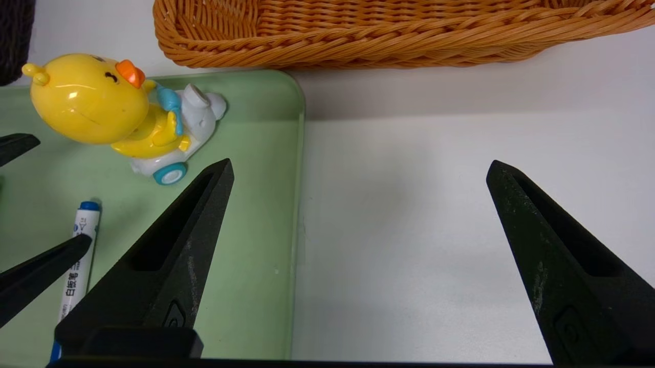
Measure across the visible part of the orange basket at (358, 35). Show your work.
True span ≈ 25.5 cm
Edges: (155, 34), (613, 34)
Span in pixels = 613 - 155 = 458 px
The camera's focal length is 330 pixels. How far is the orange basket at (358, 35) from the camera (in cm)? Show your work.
Depth = focal length * true span / span in pixels = 330 * 25.5 / 458 = 18.4 cm
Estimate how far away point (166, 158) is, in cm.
25.6
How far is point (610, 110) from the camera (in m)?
0.237
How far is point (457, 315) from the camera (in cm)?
22.6
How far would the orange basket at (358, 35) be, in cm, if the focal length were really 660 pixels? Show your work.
Depth = focal length * true span / span in pixels = 660 * 25.5 / 458 = 36.7 cm
